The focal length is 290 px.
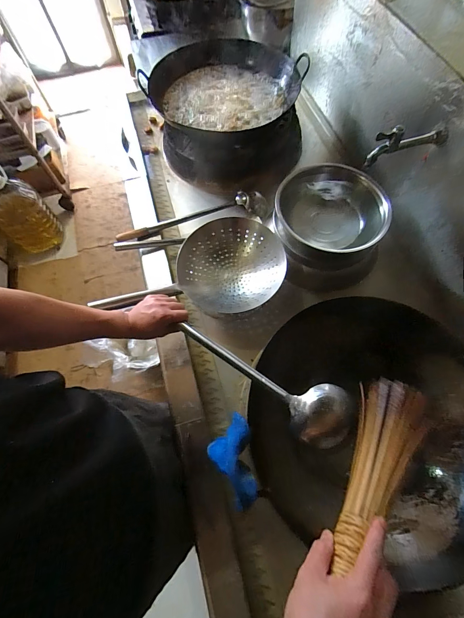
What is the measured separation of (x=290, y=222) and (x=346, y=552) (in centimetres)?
79.2

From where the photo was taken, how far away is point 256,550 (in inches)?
24.23

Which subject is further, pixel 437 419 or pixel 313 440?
pixel 437 419

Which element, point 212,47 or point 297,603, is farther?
point 212,47

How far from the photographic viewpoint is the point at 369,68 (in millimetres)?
774

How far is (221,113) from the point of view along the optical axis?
0.965 metres

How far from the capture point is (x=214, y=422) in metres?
0.726

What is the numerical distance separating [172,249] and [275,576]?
88.3 cm

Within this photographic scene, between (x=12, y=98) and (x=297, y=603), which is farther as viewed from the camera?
(x=12, y=98)

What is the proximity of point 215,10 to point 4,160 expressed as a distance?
1367mm

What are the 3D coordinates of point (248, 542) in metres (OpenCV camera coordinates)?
(0.034, 0.495, 0.617)

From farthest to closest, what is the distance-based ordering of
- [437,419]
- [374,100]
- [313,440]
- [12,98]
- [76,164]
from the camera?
[76,164] → [12,98] → [374,100] → [437,419] → [313,440]

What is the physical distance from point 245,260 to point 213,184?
32.0 centimetres

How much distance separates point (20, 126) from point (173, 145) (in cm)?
111.8

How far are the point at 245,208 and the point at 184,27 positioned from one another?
37.13 inches

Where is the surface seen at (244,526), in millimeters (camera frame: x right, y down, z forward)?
(28, 468, 627)

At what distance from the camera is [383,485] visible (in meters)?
0.359

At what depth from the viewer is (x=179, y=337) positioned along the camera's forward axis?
0.786 metres

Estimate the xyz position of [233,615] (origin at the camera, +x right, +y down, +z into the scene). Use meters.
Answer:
(0.003, 0.574, 0.545)

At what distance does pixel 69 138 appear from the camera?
2322mm

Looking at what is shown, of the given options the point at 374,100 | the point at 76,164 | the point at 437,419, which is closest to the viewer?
the point at 437,419

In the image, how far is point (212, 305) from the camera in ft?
2.725

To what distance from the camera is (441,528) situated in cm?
50.1
